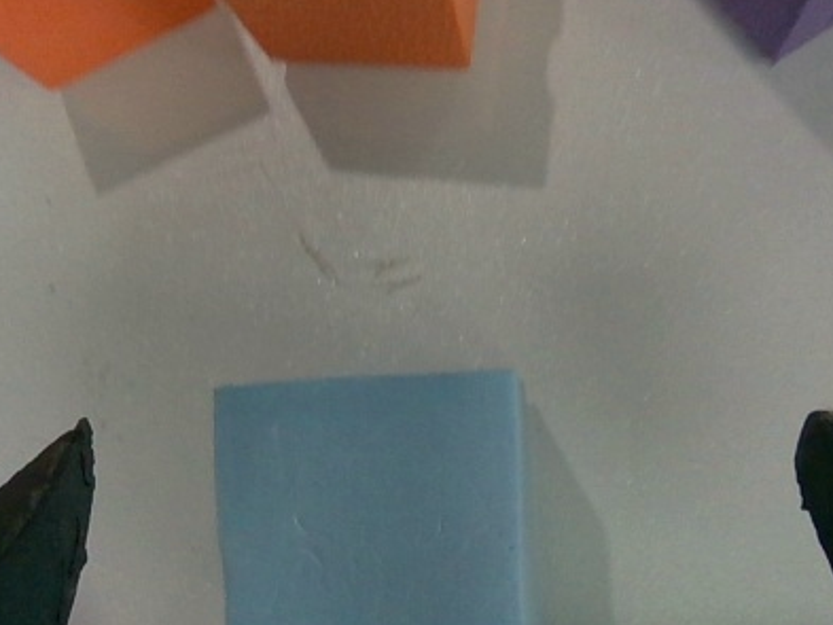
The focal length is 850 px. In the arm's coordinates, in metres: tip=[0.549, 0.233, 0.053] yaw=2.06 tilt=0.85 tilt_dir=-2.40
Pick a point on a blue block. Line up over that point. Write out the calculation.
Blue block: at (376, 549)
Where the gripper would land: (467, 462)
Offset right in the image: about -0.017 m
Offset up in the image: about -0.016 m
Image right, in the arm's axes = (cos(yaw), sin(yaw)) = (cos(2.06), sin(2.06)) = (-0.470, 0.883)
Image up, in the arm's axes = (-sin(yaw), cos(yaw)) = (-0.883, -0.470)
Move = offset right * image right + offset up * image up = -0.017 * (-0.470, 0.883) + (-0.016) * (-0.883, -0.470) = (0.022, -0.007) m
Target = tip + move = (0.549, 0.233) + (0.022, -0.007) = (0.571, 0.226) m
Length of the move = sqrt(0.022^2 + (-0.007)^2) = 0.023 m
Already lined up (within 0.02 m)? 0.023 >= 0.02, so no
